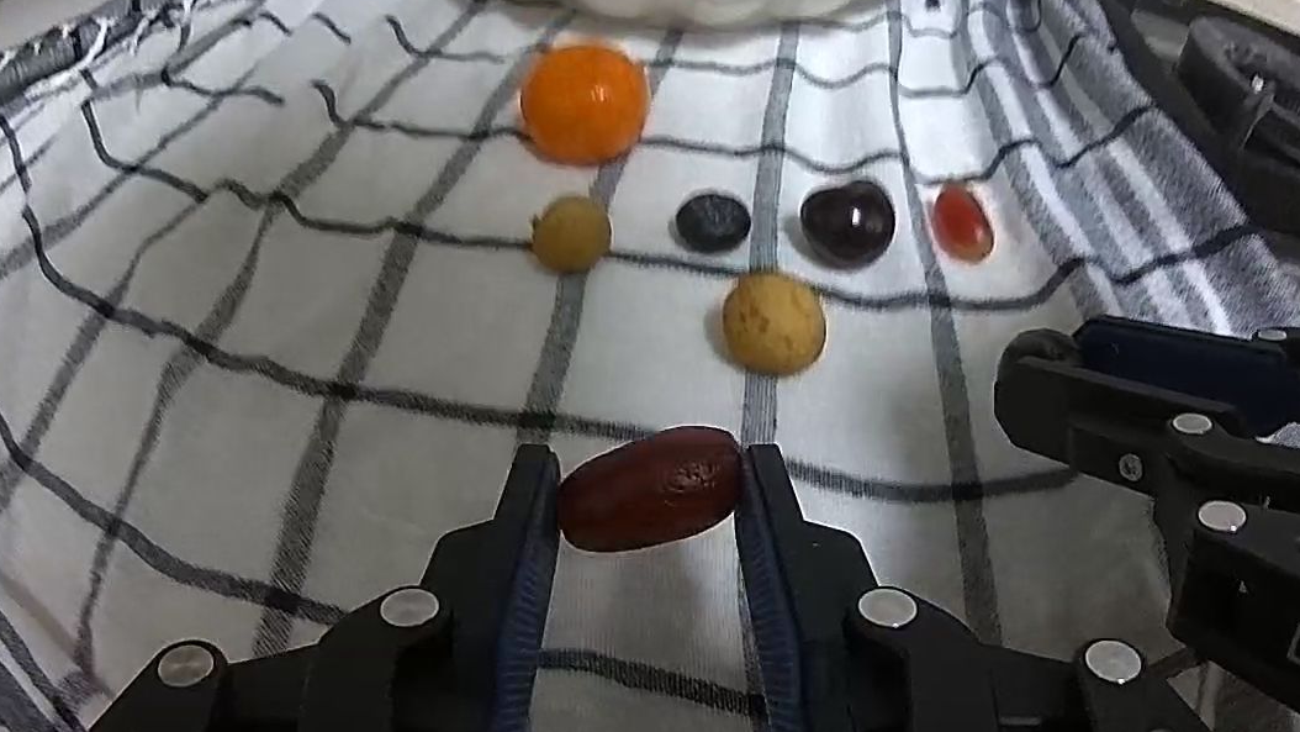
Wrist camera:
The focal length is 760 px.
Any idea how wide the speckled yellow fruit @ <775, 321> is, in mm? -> Close to 26mm.
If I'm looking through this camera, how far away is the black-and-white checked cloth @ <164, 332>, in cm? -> Maybe 19.5cm.
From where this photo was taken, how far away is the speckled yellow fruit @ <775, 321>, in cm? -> The camera is 18.6cm from the speckled yellow fruit @ <775, 321>.
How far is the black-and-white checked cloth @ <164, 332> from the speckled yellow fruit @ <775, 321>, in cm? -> Around 17.7cm, point to point.
